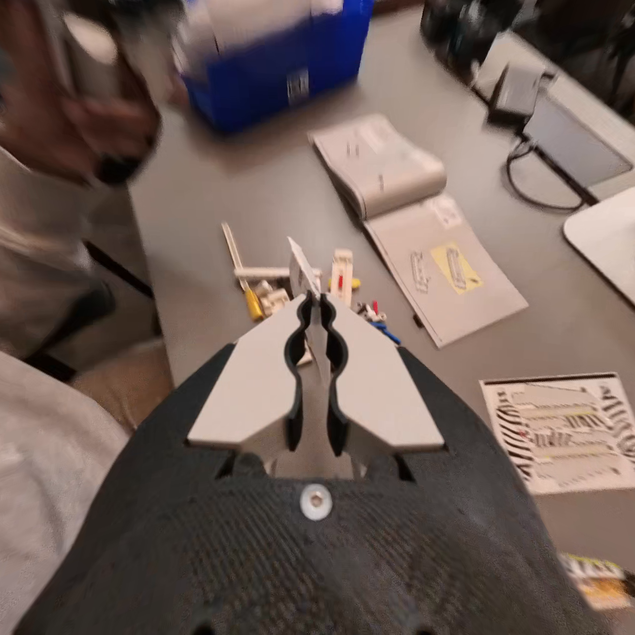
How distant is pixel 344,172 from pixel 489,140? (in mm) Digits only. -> 250
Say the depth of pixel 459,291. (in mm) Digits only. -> 321
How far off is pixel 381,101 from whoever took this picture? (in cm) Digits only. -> 45.5
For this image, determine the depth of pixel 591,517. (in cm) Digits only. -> 24.1
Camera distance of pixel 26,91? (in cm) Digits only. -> 18.8
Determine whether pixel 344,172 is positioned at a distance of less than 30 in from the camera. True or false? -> true
